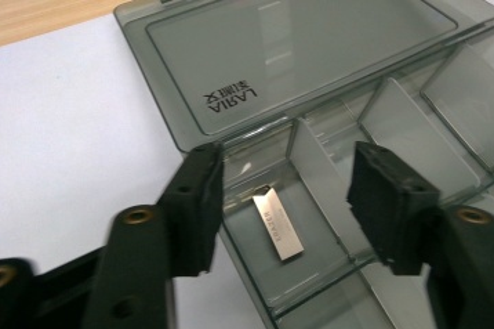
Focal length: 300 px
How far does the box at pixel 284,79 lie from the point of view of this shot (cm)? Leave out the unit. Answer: 18.2
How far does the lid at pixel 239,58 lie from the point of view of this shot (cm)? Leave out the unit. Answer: 18.7
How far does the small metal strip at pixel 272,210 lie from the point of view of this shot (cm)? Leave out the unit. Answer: 14.8
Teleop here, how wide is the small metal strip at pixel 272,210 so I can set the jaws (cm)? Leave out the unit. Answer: 1.2
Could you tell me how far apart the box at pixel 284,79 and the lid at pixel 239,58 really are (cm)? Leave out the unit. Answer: 3.2
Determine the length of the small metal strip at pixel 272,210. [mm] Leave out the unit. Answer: 36
